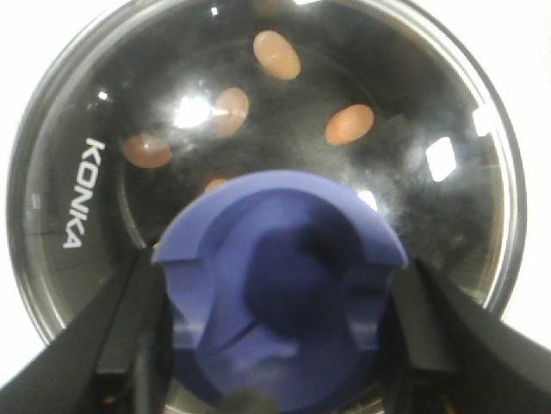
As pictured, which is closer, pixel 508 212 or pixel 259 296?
pixel 259 296

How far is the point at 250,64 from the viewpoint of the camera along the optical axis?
0.218 m

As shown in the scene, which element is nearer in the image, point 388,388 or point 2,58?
point 388,388

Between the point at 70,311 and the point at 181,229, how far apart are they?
8.9 centimetres

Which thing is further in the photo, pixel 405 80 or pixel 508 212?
pixel 405 80

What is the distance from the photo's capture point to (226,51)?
0.214 m

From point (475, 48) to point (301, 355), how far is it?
0.195 meters

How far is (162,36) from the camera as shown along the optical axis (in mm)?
177

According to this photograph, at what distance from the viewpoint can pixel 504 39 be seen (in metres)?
0.225

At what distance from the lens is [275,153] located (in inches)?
8.99

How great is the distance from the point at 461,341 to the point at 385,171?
0.150 m

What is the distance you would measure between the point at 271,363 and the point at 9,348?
0.725ft

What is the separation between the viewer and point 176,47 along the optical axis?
0.196 m

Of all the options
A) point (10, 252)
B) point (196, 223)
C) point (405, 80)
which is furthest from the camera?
point (405, 80)

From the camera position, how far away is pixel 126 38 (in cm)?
14.9

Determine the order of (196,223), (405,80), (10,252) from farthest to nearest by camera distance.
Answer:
(405,80), (10,252), (196,223)

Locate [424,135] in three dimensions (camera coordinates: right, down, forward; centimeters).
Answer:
(7.2, -2.5, 20.5)

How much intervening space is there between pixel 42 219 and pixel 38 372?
3.75 inches

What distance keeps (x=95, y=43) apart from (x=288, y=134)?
0.112 m

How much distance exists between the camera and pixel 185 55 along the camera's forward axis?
0.673ft

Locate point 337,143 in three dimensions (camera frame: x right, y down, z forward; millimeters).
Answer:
(33, -24, 229)

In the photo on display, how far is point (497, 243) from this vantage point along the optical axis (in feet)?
0.522

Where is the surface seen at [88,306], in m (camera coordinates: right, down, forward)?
(-0.038, 0.024, 0.085)
